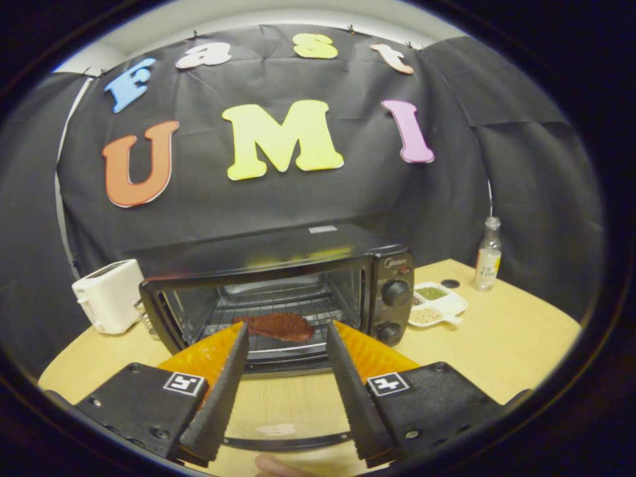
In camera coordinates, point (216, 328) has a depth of 30cm.
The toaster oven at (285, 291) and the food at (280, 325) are 15cm apart.
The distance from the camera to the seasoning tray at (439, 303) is 37cm.
